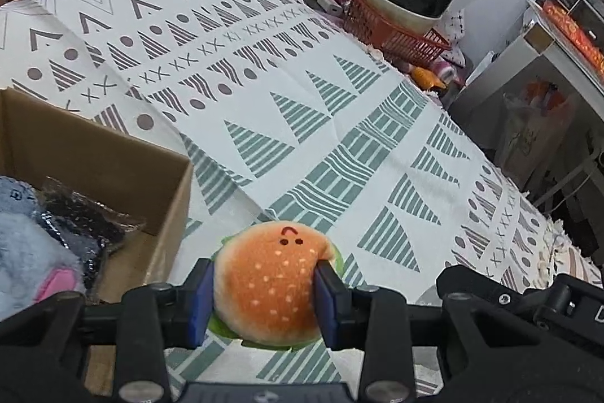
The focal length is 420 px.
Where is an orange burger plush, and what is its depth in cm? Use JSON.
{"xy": [264, 267], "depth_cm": 14.0}
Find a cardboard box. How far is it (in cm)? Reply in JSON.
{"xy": [22, 137], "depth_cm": 27.0}
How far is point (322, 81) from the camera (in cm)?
54.3
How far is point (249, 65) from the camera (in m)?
0.505
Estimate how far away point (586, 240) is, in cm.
88.9
